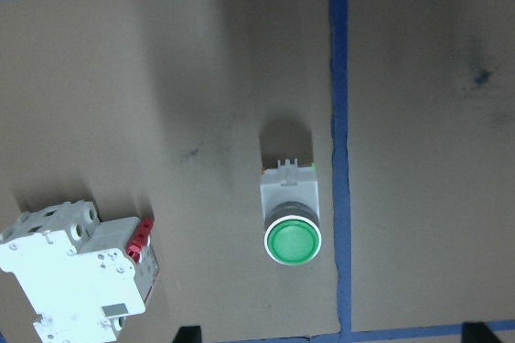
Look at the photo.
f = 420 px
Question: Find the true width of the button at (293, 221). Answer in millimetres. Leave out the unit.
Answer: 25

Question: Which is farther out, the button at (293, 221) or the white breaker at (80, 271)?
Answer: white breaker

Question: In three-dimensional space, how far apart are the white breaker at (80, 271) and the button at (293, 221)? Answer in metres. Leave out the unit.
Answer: 0.121

